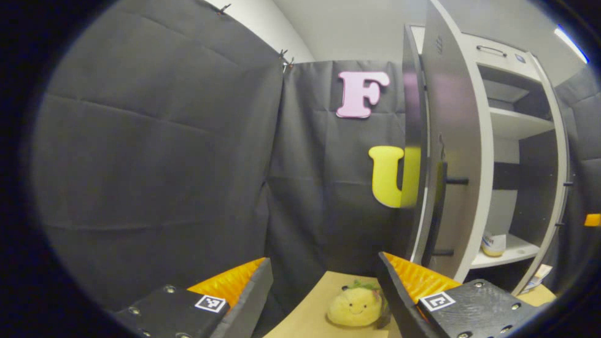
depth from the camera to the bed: not visible
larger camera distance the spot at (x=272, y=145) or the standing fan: not visible
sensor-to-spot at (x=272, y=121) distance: 1.120 m
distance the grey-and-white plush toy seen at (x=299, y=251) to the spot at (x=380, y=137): no grey-and-white plush toy in view
